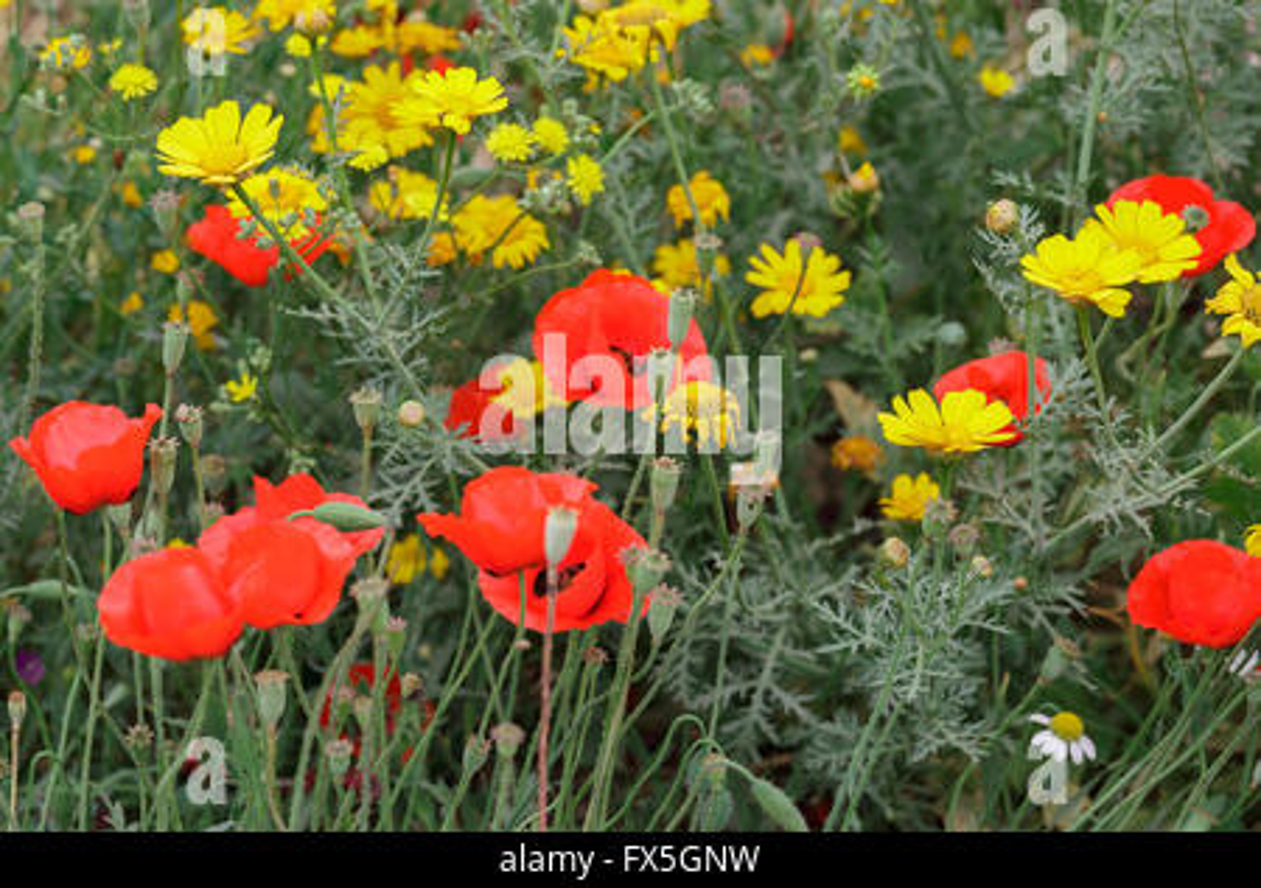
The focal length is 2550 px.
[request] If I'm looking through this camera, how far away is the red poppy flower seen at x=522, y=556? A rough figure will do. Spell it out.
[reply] Eighty-nine centimetres
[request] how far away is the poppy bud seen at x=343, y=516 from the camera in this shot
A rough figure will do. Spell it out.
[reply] Eighty-eight centimetres
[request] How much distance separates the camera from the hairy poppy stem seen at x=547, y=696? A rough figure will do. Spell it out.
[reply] Ninety centimetres
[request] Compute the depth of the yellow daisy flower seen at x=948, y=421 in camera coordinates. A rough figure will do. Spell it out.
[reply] Ninety-four centimetres
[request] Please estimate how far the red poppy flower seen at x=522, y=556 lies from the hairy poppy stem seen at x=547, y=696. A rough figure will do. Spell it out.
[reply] Five centimetres
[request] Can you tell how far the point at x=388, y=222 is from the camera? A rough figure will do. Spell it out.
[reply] One hundred sixteen centimetres
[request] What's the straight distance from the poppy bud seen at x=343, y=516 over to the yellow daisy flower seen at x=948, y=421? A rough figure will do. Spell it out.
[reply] Twenty-three centimetres
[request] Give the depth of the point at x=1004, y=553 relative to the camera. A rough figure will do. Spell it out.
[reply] One hundred eight centimetres
